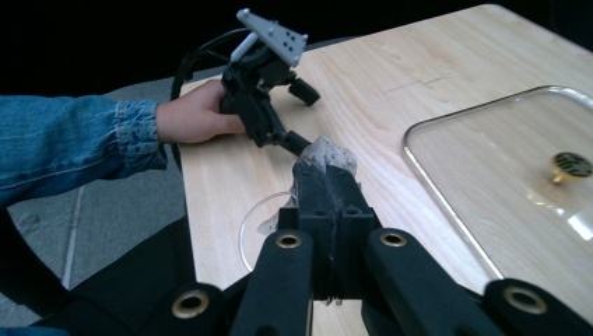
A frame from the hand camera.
Let me know the depth of the point at [79, 206]. Report lengths in mm. -> 1175
Let me know the depth of the point at [139, 137]. Report lengths in mm. -> 346
Let me know the depth of the point at [525, 308]. Report lengths in mm. -> 53
